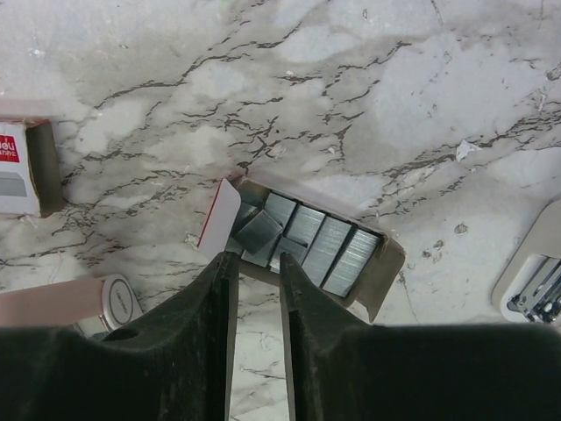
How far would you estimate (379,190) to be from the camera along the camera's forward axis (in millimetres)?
167

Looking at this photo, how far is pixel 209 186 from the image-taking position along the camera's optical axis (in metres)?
0.163

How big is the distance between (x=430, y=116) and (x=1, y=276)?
0.207 metres

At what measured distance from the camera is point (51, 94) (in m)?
0.145

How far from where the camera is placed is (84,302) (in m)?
0.145

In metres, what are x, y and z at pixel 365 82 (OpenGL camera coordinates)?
(0.033, 0.050, -0.149)

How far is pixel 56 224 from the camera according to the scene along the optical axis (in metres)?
0.166

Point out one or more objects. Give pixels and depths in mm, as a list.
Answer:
- small open cardboard tray (385, 264): 169 mm

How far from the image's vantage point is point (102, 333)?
16.9 centimetres

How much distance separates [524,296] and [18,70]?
23.6cm

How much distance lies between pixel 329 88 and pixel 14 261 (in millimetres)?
162

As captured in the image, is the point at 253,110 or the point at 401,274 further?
the point at 401,274

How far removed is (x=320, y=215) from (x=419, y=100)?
2.40 inches

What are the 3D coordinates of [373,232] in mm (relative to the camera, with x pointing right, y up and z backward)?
(41, -10, -170)

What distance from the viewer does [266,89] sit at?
0.148 m

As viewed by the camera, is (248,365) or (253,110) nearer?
(253,110)

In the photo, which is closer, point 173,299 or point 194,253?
point 173,299

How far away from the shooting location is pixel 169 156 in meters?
0.157
